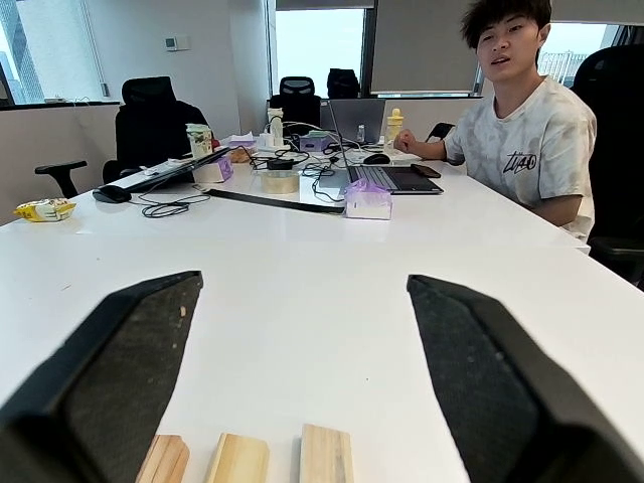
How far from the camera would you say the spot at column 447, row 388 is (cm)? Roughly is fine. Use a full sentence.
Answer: Looking through the camera, the spot at column 447, row 388 is about 8 cm away.
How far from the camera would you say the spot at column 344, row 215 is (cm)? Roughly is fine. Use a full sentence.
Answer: Looking through the camera, the spot at column 344, row 215 is about 66 cm away.
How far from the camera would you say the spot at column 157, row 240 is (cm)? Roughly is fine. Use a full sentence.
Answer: Looking through the camera, the spot at column 157, row 240 is about 56 cm away.
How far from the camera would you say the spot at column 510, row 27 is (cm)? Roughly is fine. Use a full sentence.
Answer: Looking through the camera, the spot at column 510, row 27 is about 73 cm away.
